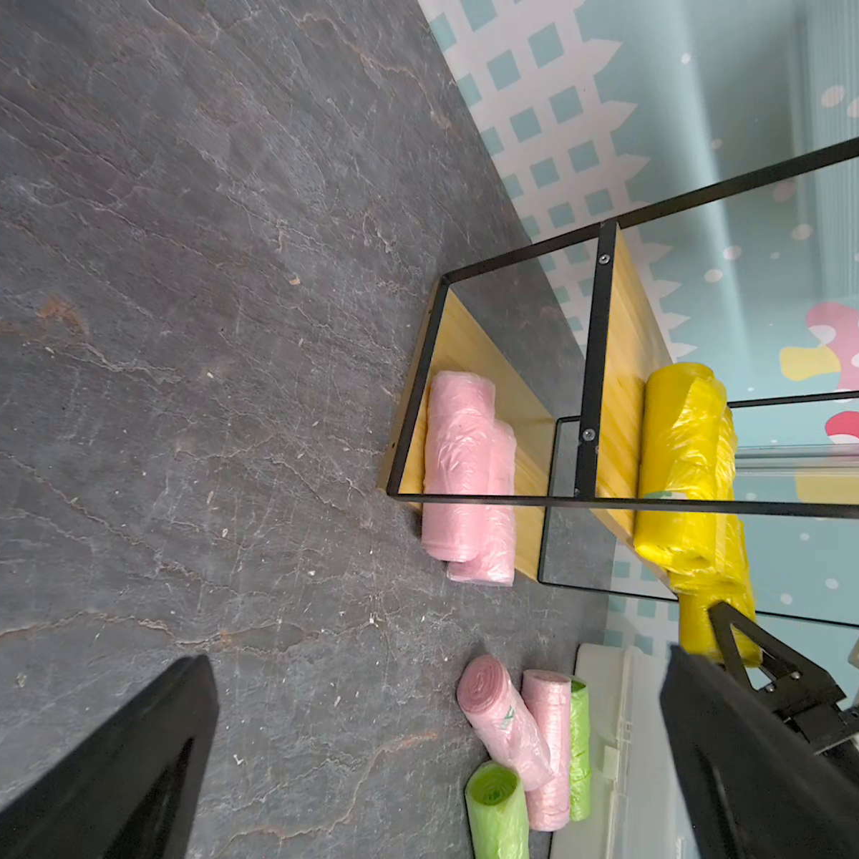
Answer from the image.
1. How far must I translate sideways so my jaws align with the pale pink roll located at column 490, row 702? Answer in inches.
2.1 in right or so.
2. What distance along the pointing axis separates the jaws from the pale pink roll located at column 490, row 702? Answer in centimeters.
Roughly 21.1 cm ahead of the tips.
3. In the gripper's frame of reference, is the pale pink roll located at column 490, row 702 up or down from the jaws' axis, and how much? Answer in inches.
The gripper should go 12.5 in down.
